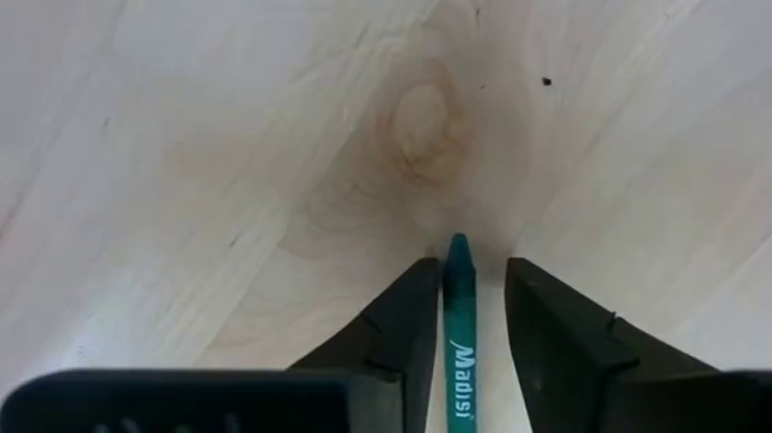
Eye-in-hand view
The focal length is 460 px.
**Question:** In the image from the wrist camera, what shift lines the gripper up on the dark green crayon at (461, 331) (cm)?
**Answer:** Left: 0.1 cm, down: 1.0 cm

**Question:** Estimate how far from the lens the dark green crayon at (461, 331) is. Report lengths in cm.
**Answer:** About 11.1 cm

